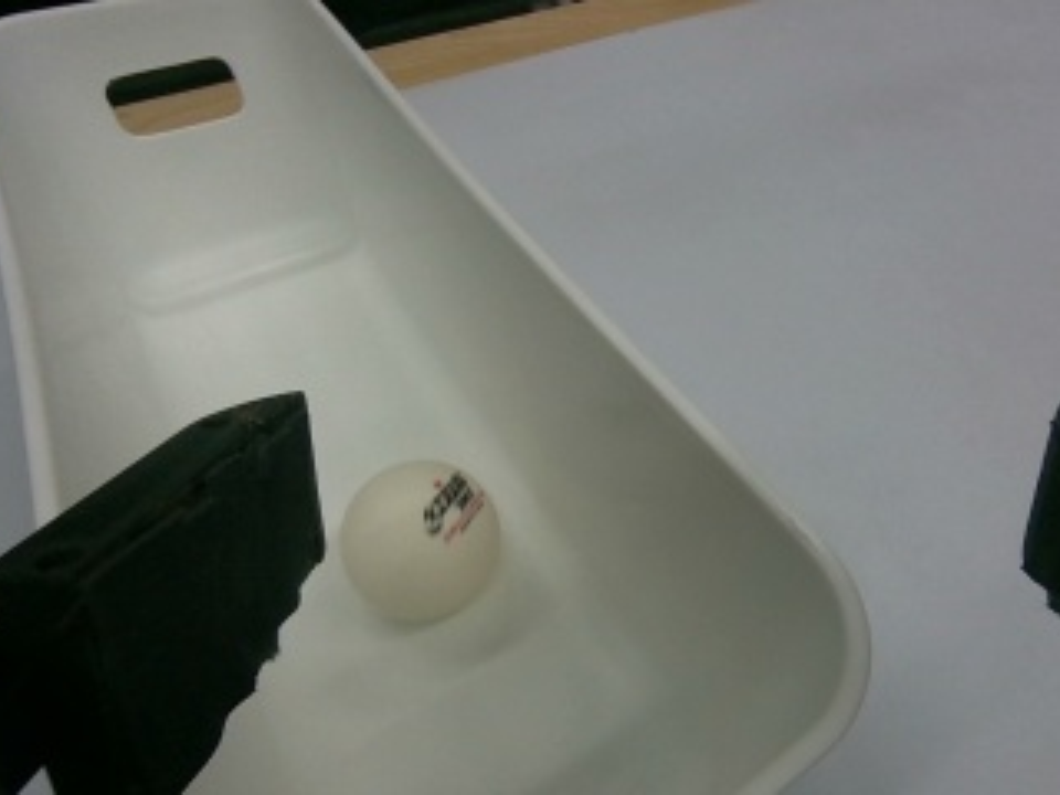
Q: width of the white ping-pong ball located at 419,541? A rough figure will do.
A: 4 cm
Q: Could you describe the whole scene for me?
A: A long, pale bin with rounded corners and a handle slot at its far end sits on a light grey-white surface, with a printed white ball inside it. Dark gripper fingers come into view from the left and right edges. A strip of light wood and a dark background can be seen at the top.
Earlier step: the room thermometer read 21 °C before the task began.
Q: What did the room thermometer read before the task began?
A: It read 21 °C.
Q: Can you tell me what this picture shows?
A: It shows a white ping-pong ball lying in a pale bin, with dark gripper fingers at the sides of the view.
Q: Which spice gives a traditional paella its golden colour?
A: Saffron
